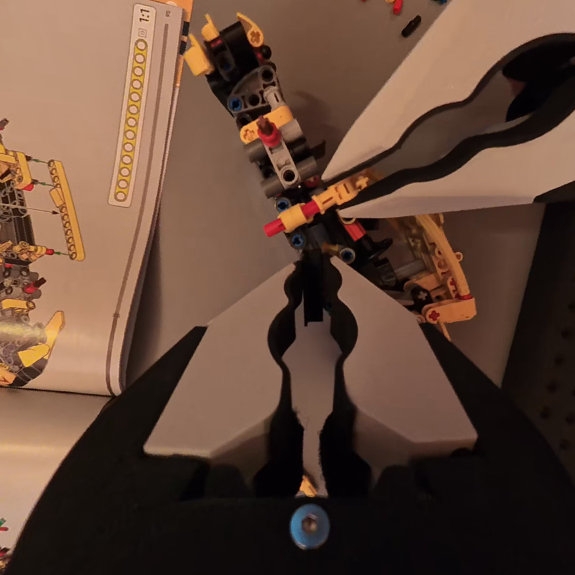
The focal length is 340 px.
Prompt: Would you say the open instruction booklet near [26, 151] sits under 30 centimetres away from the camera?
(A) No
(B) Yes
Response: (B)

Prompt: Is the red axle near [307, 208] farther from the camera than pixel [396, 492], or is it the other way around?
(A) pixel [396, 492]
(B) the red axle near [307, 208]
Response: (B)

Prompt: Estimate the distance from the camera to pixel [366, 373].
(A) 7.8 centimetres
(B) 21.4 centimetres
(C) 12.9 centimetres
(D) 35.4 centimetres
Response: (A)

Prompt: Looking at this photo, is pixel [82, 51] farther from the camera than pixel [356, 186]?
(A) No
(B) Yes
Response: (B)

Prompt: Compare pixel [300, 5] with pixel [334, 188]: which one is closer to the camera?
(A) pixel [334, 188]
(B) pixel [300, 5]
Response: (A)

Prompt: Please report the distance between the lens and pixel [167, 170].
(A) 44.1 centimetres
(B) 6.5 centimetres
(C) 23.3 centimetres
(D) 12.3 centimetres
Response: (C)

Prompt: I want to know how far pixel [396, 492] is from the red axle near [307, 208].
(A) 19.0 centimetres
(B) 9.4 centimetres
Response: (B)

Prompt: How far do you reckon the open instruction booklet near [26, 151] is from pixel [356, 186]?
(A) 21.4 centimetres
(B) 98.2 centimetres
(C) 10.0 centimetres
(D) 45.9 centimetres
Response: (A)

